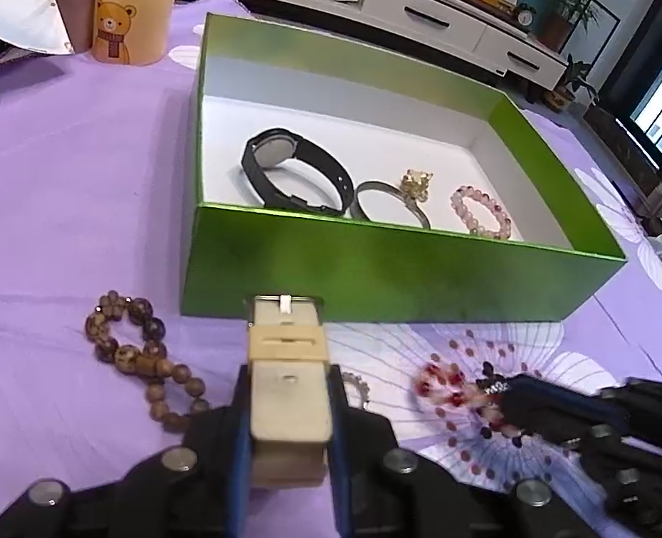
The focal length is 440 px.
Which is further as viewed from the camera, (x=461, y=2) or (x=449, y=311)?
(x=461, y=2)

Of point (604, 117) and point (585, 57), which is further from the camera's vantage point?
point (604, 117)

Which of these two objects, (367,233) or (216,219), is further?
(367,233)

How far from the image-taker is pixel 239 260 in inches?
6.79

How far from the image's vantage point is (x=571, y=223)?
0.983ft

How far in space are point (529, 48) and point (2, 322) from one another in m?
2.39

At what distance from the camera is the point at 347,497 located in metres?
0.07

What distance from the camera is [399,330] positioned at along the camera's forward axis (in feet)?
0.79

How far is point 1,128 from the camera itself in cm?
22.3

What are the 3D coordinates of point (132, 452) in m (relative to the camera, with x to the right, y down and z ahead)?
(-0.077, 0.074, 0.150)

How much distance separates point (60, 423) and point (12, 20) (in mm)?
301

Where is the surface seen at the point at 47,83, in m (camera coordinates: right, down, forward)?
(-0.217, -0.146, 0.265)

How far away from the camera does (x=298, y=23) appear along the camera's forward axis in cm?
169.2

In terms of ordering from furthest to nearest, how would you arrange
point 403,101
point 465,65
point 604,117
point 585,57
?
1. point 604,117
2. point 585,57
3. point 465,65
4. point 403,101

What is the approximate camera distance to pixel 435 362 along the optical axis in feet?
0.77

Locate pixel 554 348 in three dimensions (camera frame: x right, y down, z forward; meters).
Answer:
(0.162, 0.056, 0.282)

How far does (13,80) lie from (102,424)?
284 mm

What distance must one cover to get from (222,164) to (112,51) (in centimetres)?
16.4

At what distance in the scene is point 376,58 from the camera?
320mm

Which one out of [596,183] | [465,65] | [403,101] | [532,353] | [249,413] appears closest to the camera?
[249,413]

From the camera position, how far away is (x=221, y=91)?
0.32 metres

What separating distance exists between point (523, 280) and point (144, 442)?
21.1 centimetres

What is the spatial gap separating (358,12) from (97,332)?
6.205 feet
